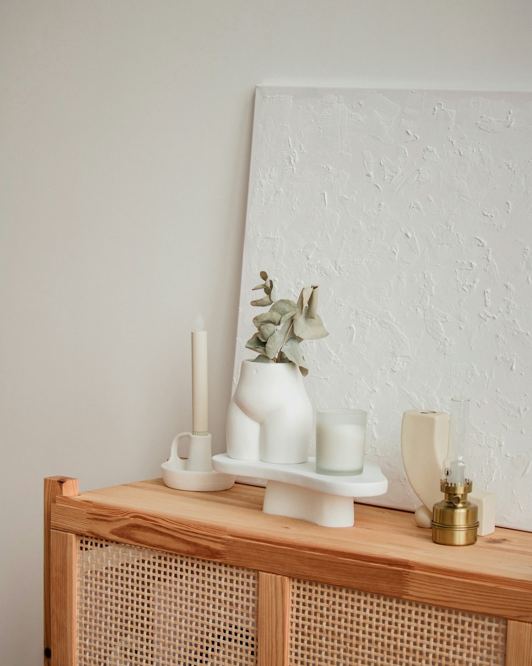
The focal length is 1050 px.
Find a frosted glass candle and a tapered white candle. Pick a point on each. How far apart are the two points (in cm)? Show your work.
Frosted glass candle: pixel (340, 441), depth ≈ 132.9 cm
Tapered white candle: pixel (199, 379), depth ≈ 155.7 cm
Gap in the image plane ≈ 20.6 cm
Depth gap = 155.7 - 132.9 = 22.8 cm
Straight-line distance = sqrt(gap in the image plane^2 + depth gap^2) = sqrt(20.6^2 + 22.8^2) = 30.7 cm
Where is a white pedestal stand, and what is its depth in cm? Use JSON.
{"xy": [308, 489], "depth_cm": 135.1}
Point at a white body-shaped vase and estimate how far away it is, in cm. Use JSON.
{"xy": [269, 415], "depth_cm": 139.1}
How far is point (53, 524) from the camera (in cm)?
142.6
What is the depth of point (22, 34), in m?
1.849
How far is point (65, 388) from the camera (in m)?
1.812
